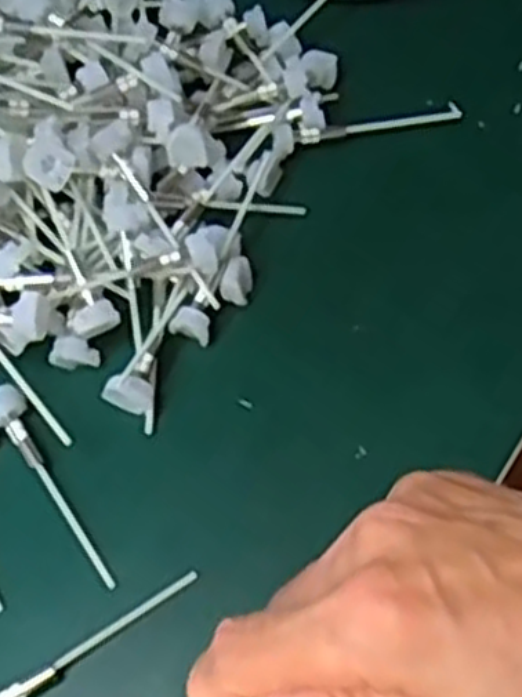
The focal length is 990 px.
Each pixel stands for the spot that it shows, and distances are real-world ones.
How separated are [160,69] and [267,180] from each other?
0.072 meters

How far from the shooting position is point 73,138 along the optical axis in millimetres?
415

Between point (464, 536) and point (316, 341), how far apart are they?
179 mm

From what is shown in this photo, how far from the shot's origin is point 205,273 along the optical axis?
1.332ft

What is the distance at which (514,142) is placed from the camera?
0.455 m

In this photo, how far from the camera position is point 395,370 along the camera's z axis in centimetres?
40.8

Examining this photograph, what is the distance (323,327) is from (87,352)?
99mm

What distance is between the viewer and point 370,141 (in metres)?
0.452

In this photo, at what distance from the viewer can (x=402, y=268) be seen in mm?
431

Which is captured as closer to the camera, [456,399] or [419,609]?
[419,609]

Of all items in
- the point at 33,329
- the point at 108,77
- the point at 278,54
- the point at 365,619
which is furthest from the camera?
the point at 278,54

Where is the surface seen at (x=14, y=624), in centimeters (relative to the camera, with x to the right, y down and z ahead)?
(-9.0, 10.1, 36.6)

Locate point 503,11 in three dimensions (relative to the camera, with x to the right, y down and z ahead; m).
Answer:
(0.122, -0.169, 0.493)

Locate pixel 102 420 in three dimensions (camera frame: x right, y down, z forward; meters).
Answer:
(-0.064, 0.029, 0.398)

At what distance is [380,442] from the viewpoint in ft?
1.278

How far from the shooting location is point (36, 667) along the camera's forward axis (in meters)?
0.357

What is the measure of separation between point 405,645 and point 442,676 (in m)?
0.011

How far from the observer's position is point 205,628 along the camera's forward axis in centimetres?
36.5

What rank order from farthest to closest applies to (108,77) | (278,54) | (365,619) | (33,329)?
(278,54) > (108,77) > (33,329) > (365,619)

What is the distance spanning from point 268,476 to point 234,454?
1.7cm

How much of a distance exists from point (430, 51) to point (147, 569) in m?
0.280

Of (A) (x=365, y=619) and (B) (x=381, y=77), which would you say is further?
(B) (x=381, y=77)
